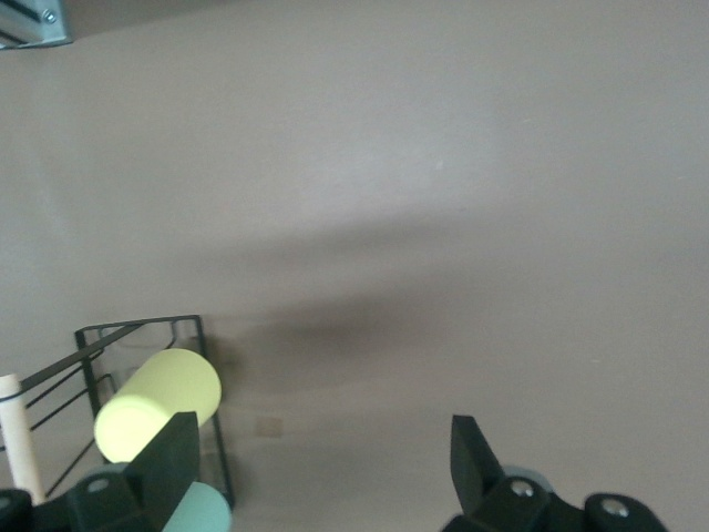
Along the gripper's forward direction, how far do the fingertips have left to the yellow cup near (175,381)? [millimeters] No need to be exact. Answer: 184mm
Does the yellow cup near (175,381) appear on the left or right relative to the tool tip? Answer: left
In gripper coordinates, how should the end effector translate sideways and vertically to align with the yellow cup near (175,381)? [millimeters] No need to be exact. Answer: 137mm left, 56mm down
